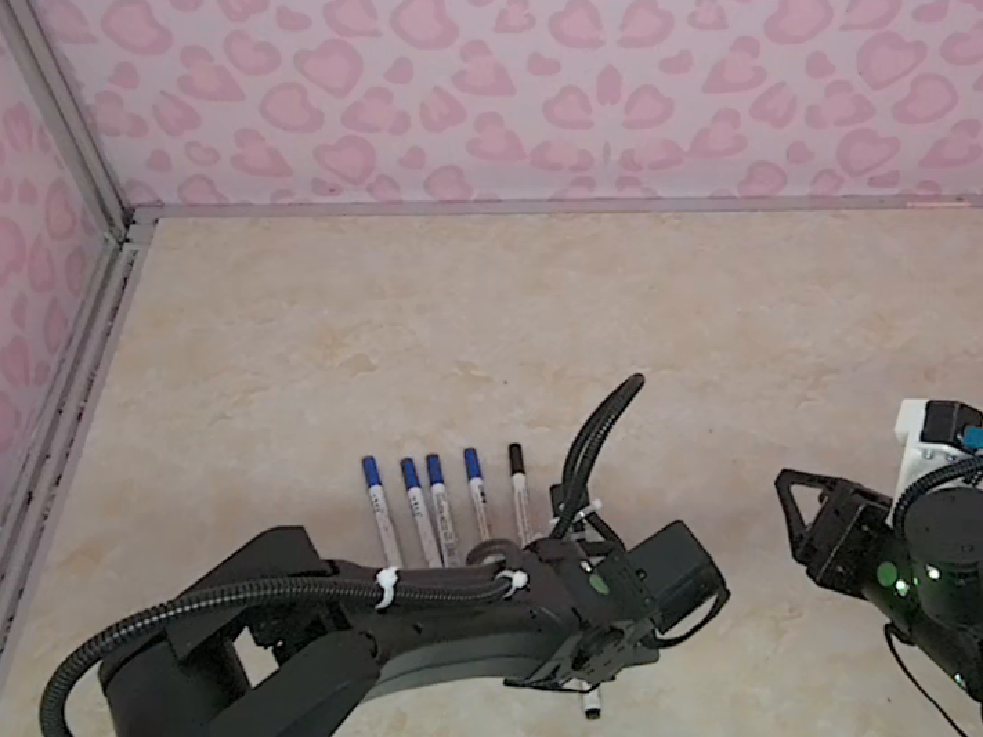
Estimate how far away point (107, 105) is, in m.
1.151
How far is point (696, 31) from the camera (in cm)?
108.7
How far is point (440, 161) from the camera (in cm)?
121.9
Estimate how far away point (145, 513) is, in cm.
98.8
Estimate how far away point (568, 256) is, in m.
1.195
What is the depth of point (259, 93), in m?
1.144
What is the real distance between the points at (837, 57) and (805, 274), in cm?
24.1
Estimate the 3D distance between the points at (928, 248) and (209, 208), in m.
0.860
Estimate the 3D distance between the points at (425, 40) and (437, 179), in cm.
19.3
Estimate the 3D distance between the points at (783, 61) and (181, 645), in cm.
86.6
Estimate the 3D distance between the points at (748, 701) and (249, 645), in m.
0.498
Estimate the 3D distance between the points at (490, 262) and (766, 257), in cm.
31.9
